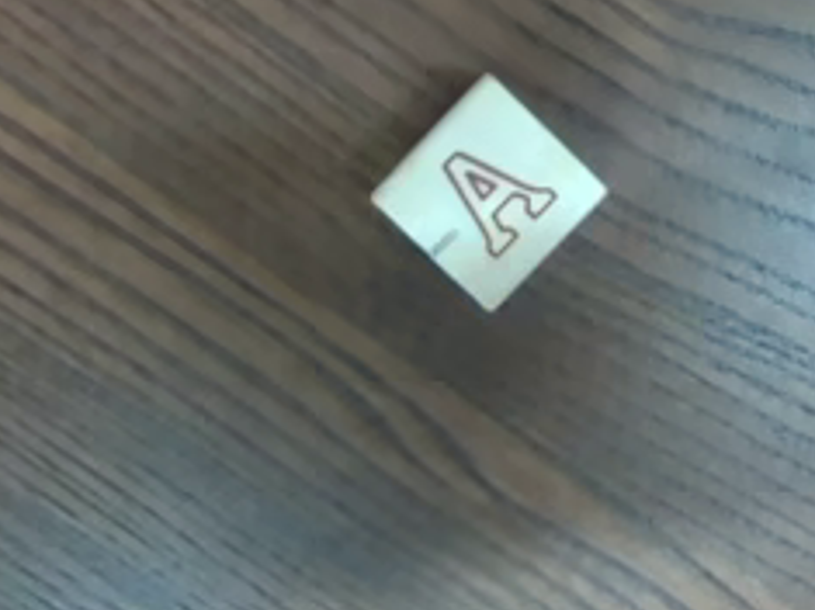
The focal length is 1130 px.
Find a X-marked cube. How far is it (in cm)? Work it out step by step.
Pixel: (487, 195)
Edge pixels: (428, 254), (550, 132)
Size in the image = sqrt((550 - 428)**2 + (254 - 132)**2) = 173 px
Physical size ~ 3.0 cm
Depth = focal length * physical size / size in the image = 1130 * 3.0 / 173 = 19.6 cm
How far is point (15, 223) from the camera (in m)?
0.224
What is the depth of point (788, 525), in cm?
23.6
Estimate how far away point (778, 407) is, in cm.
23.2
